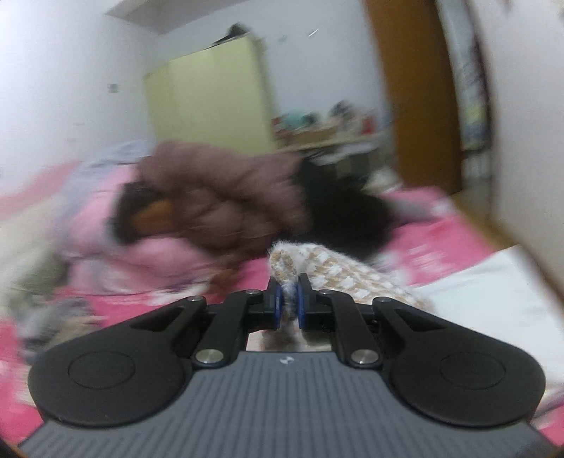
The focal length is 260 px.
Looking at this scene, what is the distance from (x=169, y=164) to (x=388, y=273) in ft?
2.222

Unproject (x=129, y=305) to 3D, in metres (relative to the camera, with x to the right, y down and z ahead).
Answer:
(-0.522, 0.268, 0.719)

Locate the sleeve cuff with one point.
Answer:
[317,268]

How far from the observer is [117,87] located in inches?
65.07

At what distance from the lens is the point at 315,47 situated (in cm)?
192.4

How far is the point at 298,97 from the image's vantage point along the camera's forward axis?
2081 mm

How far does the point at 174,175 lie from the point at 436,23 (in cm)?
230.6

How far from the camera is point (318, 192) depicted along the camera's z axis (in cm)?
70.8

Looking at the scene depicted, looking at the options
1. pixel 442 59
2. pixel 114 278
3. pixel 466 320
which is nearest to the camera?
pixel 466 320

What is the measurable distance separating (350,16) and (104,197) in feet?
7.842

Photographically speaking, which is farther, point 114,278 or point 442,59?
point 442,59

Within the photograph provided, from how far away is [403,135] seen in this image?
70.54 inches

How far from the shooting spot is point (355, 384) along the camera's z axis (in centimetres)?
4.9

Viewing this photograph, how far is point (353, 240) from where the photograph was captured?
0.703m

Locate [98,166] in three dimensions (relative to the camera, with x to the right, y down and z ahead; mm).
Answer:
(-832, -255, 907)

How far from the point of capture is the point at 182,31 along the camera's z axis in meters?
1.912

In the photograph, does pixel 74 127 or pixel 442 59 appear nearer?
pixel 74 127

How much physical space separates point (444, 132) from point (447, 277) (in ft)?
5.803
